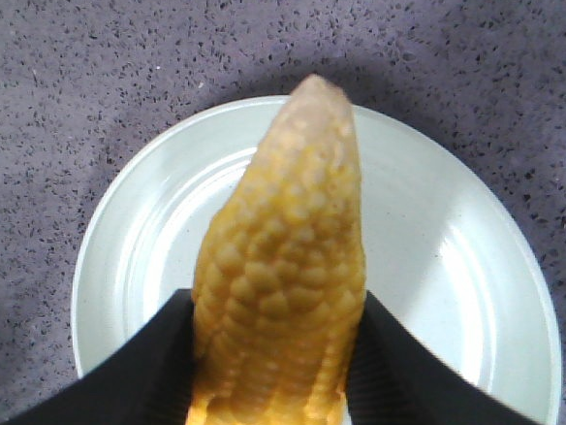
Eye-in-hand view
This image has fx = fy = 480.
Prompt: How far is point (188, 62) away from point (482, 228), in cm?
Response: about 14.2 cm

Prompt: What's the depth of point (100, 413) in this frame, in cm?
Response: about 6.7 cm

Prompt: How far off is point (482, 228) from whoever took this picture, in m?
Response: about 0.171 m

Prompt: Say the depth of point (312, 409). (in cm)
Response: about 10.6 cm

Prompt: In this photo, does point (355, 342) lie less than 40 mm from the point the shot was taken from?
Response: no

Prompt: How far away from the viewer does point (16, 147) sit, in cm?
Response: about 24.9 cm

